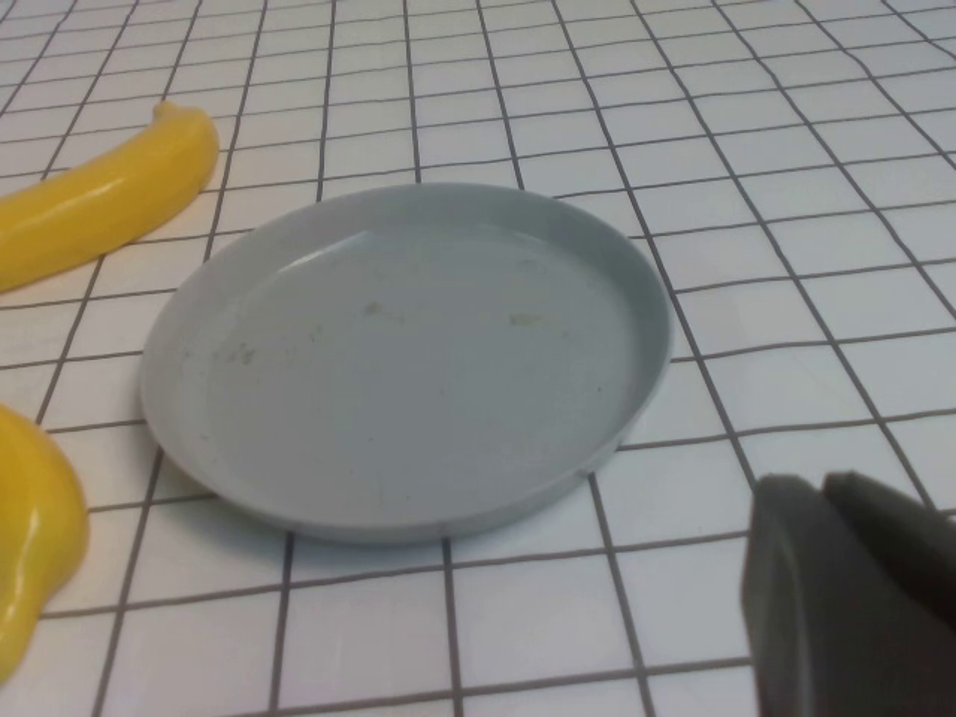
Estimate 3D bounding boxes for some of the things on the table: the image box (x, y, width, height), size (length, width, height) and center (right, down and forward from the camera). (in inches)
- gray plate: [142, 185, 529, 357]; [7.0, 6.8, 0.7]; [-1.0, -0.3, 12.9] in

